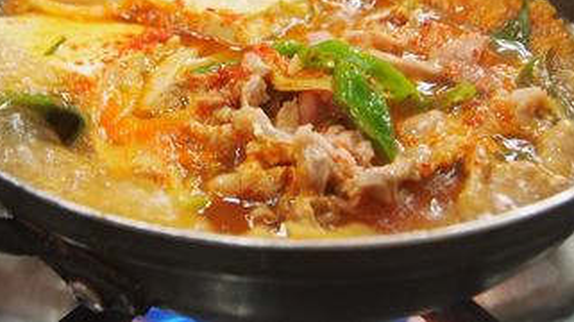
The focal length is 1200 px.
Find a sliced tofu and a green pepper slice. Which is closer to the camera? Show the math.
Sliced tofu: pixel (222, 2), depth ≈ 44.1 cm
Green pepper slice: pixel (365, 108), depth ≈ 35.7 cm
Depths: 35.7 < 44.1
Closer: green pepper slice
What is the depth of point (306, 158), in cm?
34.1
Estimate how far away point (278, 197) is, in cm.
34.6
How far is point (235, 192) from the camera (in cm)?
34.9
